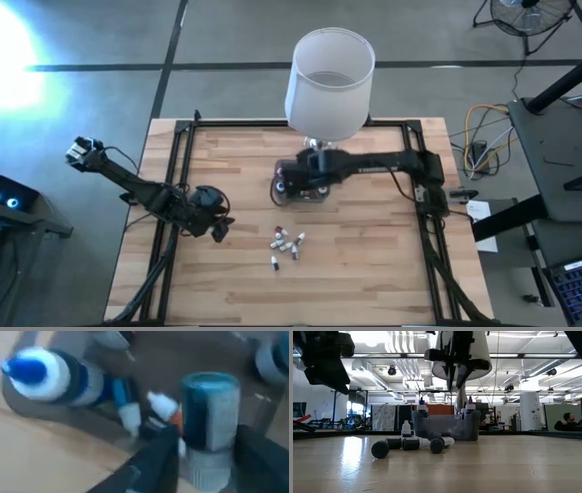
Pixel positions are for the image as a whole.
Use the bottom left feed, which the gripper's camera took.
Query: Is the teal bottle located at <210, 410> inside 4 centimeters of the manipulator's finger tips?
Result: Yes
